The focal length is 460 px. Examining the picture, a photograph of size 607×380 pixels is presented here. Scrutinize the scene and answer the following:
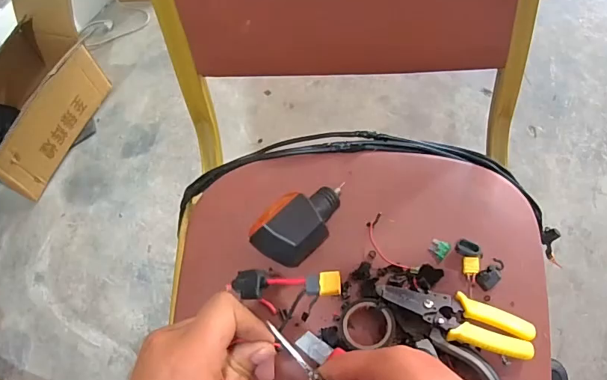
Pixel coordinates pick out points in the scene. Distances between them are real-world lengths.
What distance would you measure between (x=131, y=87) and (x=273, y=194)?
0.86 metres

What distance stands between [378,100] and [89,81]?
0.74 meters

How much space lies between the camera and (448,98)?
3.536 feet

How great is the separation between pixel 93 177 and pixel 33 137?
0.19m

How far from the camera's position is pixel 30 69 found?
117.4cm

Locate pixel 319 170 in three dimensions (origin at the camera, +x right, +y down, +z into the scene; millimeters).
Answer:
(17, -21, 504)

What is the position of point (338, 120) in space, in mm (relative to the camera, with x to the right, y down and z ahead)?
(82, -165, 1071)

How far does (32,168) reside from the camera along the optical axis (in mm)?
1014

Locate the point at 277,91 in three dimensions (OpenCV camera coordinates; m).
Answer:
(-0.063, -0.244, 1.120)

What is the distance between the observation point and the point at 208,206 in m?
0.50

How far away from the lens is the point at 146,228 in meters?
0.98

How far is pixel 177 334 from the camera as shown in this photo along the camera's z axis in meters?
0.24

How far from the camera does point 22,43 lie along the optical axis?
108.1 centimetres

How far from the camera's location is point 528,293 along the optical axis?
0.42 meters

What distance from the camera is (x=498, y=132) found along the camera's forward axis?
52.9 centimetres

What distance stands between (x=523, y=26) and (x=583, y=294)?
0.67m
